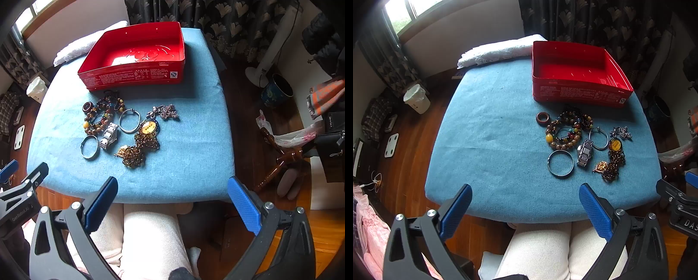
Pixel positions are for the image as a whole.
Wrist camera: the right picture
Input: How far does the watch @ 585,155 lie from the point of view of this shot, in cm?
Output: roughly 22.4 centimeters
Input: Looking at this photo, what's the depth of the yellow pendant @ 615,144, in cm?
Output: roughly 23.3 centimeters
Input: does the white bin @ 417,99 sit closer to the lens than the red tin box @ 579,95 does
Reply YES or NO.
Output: NO
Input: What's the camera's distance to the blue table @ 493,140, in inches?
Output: roughly 10.7 inches
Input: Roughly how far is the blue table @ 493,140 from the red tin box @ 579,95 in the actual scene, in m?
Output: roughly 0.216 meters
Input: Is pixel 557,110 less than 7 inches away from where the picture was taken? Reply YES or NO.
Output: NO
